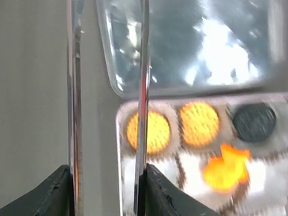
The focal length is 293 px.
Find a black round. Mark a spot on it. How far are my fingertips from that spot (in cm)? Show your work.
Where the fingertips would meet: at (107, 172), depth ≈ 14.9 cm
Black round: at (254, 122), depth ≈ 30.9 cm
Forward = object depth - fingertip depth = 30.9 - 14.9 = 16.0 cm
Right of the fingertips ≈ 15.8 cm
Down from the fingertips ≈ -3.2 cm
Straight-line distance = √(forward² + right² + down²) = √(16.0² + 15.8² + (-3.2)²) = 22.7 cm
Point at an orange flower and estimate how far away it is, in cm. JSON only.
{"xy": [225, 170], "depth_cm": 30.2}
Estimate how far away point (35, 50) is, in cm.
33.4
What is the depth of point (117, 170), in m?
0.347
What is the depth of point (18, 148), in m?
0.353
